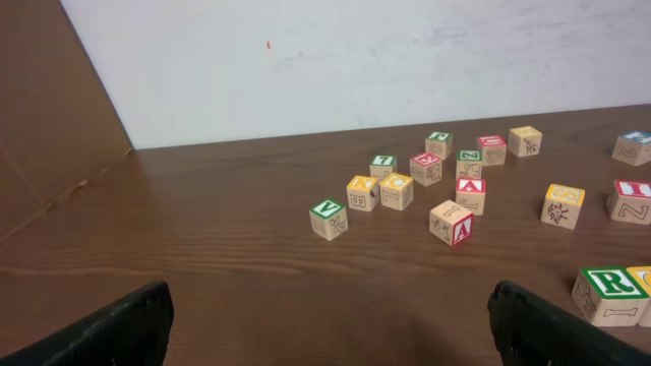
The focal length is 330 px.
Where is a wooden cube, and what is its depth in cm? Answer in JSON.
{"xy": [608, 295], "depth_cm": 22.7}
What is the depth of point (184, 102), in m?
0.64
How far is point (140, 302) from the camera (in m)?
0.08
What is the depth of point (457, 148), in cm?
49.6
